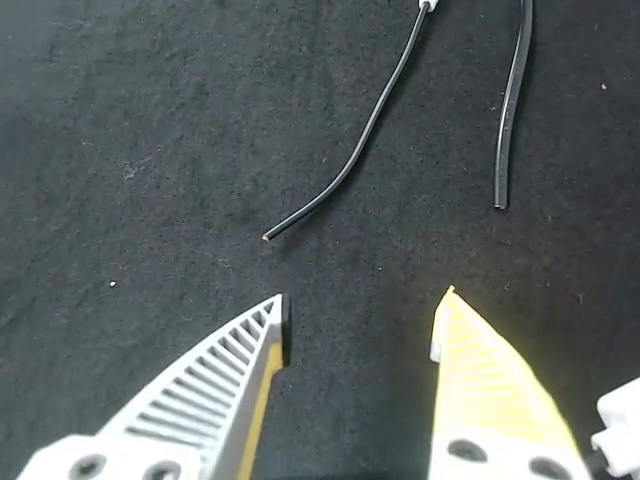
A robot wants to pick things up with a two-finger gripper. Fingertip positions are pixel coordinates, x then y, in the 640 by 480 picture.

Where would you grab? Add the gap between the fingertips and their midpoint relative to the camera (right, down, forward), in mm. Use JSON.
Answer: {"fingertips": [[264, 189], [329, 254]], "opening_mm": 41, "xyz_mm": [-6, -5, 185]}

